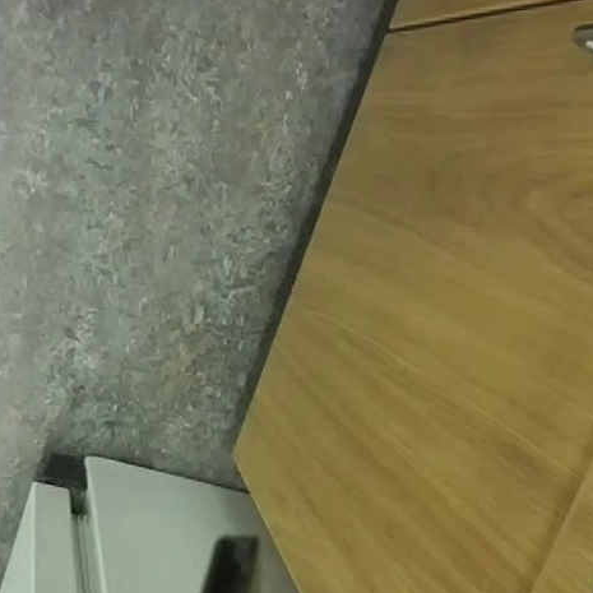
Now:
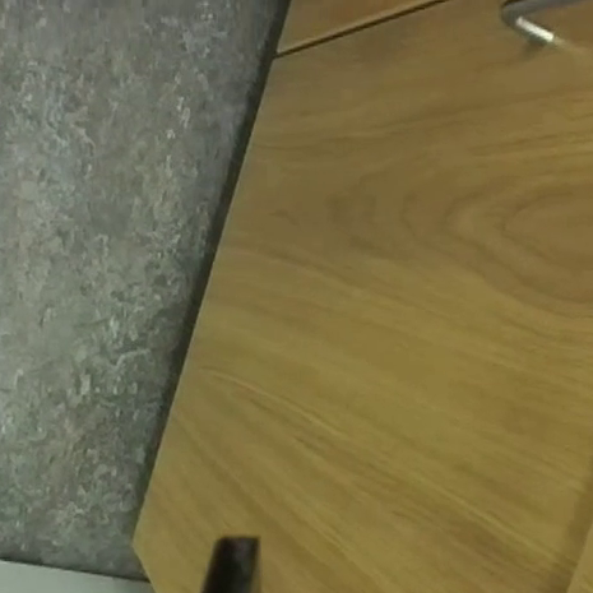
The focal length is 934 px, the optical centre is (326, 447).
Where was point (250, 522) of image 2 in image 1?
[336, 440]
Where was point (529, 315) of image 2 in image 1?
[573, 284]
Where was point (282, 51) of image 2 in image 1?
[394, 27]
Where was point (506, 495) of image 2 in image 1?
[542, 423]
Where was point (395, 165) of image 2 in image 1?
[483, 146]
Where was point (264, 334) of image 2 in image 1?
[361, 282]
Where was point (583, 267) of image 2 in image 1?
out of view
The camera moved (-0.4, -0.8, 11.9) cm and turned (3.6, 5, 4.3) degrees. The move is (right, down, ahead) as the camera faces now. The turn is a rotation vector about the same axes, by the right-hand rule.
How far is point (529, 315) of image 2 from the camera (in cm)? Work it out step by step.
In image 1: (573, 284)
Lens distortion: small
Without the rotation = (573, 284) rotated by (-3.6, -5, -4.3) degrees = (475, 332)
Parallax in x = 475 - 529 = -54 px
Pixels from centre = 475 - 326 = 149 px
Depth = (focal length × move right - pixels from centre × move ahead) / parallax = (934 × (-0.4) - 149 × 11.9) / (-54) = (-373.6 - 1773.1) / (-54) = -2146.7 / (-54) = 39.8 cm
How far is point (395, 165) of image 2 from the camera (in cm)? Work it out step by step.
In image 1: (483, 146)
Lens distortion: small
Without the rotation = (483, 146) rotated by (-3.6, -5, -4.3) degrees = (378, 205)
Parallax in y = 205 - 165 = 40 px
Pixels from centre = 205 - 447 = -242 px
Depth = (focal length × move down - pixels from centre × move ahead) / parallax = (934 × (-0.8) - (-242) × 11.9) / 40 = (-747.2 - (-2879.8)) / 40 = 2132.6 / 40 = 53.3 cm
